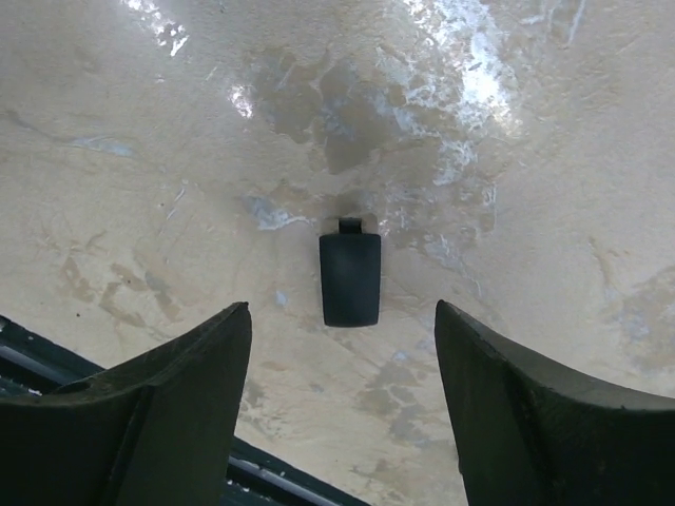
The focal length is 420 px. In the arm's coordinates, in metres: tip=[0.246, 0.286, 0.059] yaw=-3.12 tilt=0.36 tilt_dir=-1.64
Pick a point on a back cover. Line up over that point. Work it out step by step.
Back cover: at (350, 276)
Going straight down, the gripper lands at: (340, 256)
Offset right in the image ≈ 0.005 m
Offset up in the image ≈ -0.011 m
Image right, in the arm's axes = (cos(yaw), sin(yaw)) = (cos(-3.12), sin(-3.12)) = (-1.000, -0.022)
Image up, in the arm's axes = (-sin(yaw), cos(yaw)) = (0.022, -1.000)
Move = offset right * image right + offset up * image up = 0.005 * (-1.000, -0.022) + (-0.011) * (0.022, -1.000) = (-0.005, 0.011) m
New position = tip + move = (0.246, 0.286) + (-0.005, 0.011) = (0.241, 0.297) m
Distance to move = sqrt((-0.005)^2 + 0.011^2) = 0.012 m
Lined up before moving (within 0.02 m)? 0.012 < 0.02, so yes
